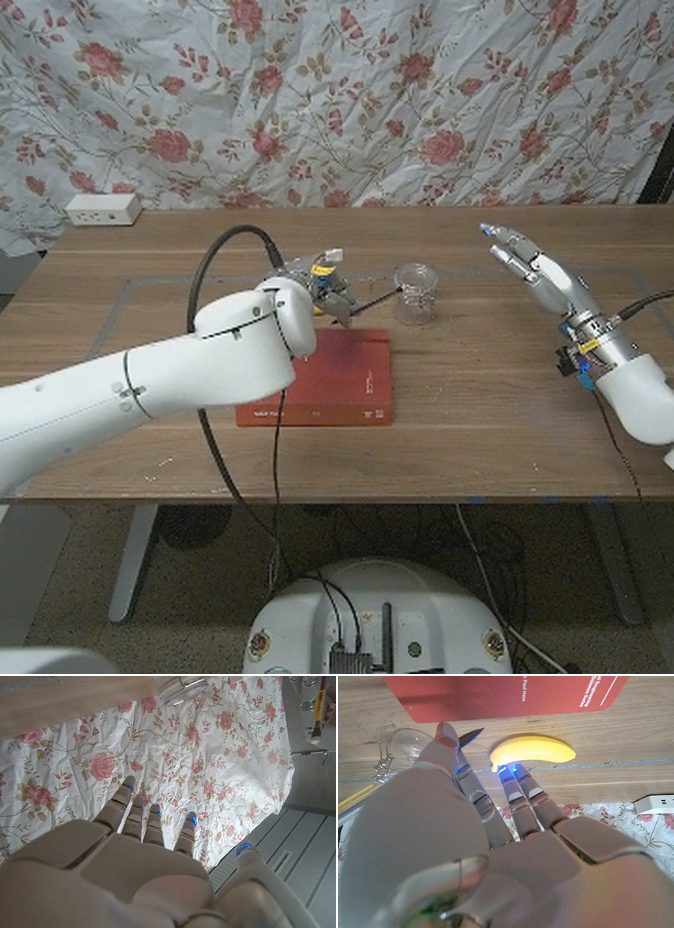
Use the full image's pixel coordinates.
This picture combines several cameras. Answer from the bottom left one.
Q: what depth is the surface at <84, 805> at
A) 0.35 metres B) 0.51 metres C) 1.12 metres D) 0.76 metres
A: B
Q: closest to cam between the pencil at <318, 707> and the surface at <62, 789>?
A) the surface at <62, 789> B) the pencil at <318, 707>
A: B
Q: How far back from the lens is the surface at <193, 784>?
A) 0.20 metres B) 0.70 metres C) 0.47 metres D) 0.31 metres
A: B
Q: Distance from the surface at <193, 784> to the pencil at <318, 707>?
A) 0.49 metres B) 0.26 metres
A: A
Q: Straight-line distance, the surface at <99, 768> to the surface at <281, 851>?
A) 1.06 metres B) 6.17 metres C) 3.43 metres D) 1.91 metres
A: D
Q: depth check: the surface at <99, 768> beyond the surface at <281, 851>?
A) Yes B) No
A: B
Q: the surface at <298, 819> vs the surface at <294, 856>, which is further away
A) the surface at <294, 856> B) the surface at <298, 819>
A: B
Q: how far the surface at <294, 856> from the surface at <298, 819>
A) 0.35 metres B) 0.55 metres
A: B
